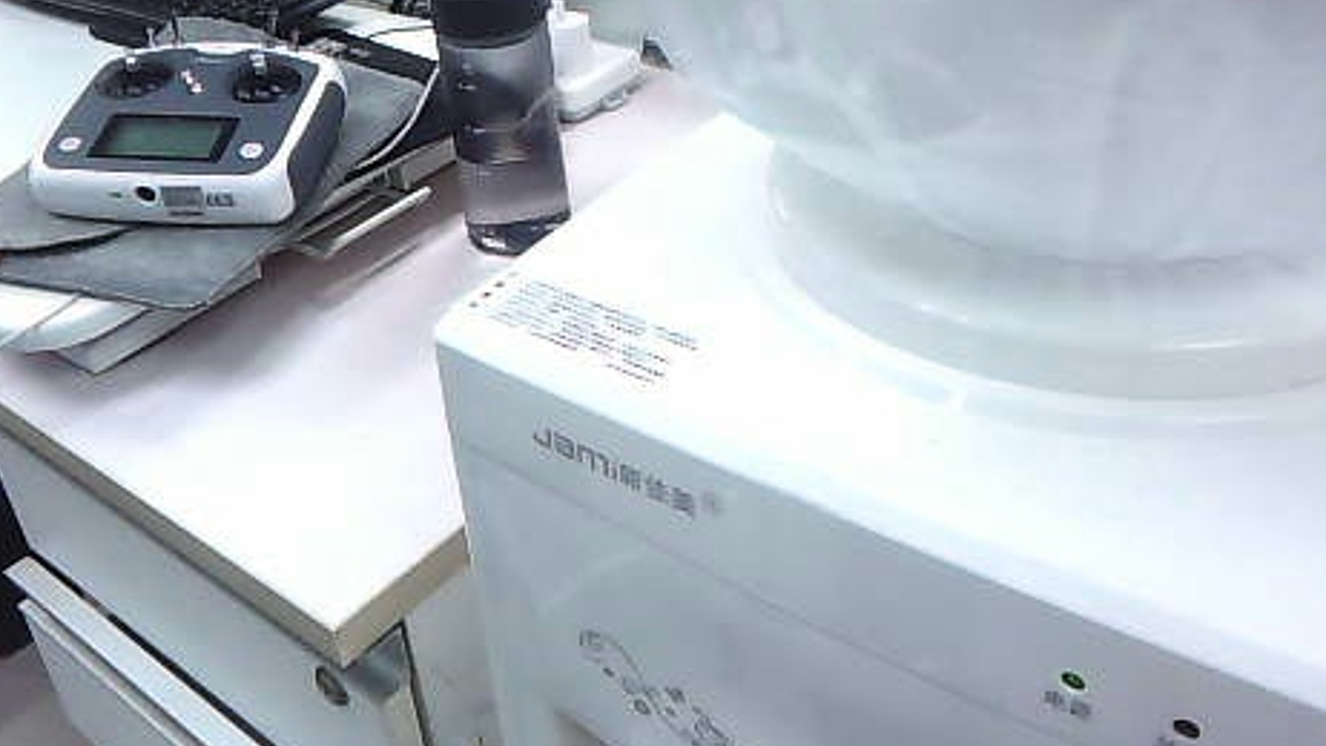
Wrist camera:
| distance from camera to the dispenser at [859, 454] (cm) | 33.1 |
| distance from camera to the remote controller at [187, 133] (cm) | 79.8 |
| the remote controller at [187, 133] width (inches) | 7.0 |
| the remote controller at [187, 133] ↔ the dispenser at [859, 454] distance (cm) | 56.1 |
